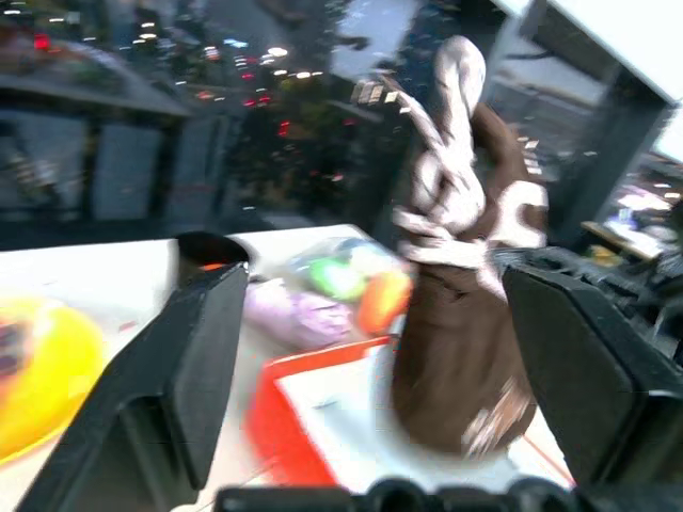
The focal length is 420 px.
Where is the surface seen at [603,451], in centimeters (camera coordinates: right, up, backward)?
(4.2, -3.2, -6.8)

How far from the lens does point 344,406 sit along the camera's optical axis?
1.380 feet

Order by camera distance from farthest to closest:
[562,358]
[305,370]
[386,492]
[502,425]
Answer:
[305,370] > [502,425] > [562,358] > [386,492]

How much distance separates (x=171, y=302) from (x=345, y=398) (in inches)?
15.02

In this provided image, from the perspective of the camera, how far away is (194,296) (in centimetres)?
7.8

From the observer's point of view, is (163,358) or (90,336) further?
(90,336)

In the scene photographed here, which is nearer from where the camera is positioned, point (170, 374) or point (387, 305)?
point (170, 374)

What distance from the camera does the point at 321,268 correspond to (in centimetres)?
59.7

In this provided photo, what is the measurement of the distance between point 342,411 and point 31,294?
1.093ft

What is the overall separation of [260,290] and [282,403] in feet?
0.583

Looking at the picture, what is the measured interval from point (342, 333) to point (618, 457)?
377 millimetres

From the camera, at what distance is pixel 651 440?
61 millimetres

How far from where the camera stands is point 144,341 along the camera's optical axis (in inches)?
2.69

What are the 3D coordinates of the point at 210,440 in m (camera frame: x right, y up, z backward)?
(-0.023, -0.032, -0.073)

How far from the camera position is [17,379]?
0.312m

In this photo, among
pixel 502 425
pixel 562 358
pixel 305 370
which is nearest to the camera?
pixel 562 358

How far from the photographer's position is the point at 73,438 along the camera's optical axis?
5.7 cm

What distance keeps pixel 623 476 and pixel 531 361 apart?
2.9cm

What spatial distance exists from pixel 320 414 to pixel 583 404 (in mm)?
354

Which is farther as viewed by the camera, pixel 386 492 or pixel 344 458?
pixel 344 458

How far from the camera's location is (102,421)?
0.191 feet

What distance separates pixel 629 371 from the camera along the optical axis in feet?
0.208

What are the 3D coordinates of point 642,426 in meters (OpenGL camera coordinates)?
(0.044, -0.025, -0.062)
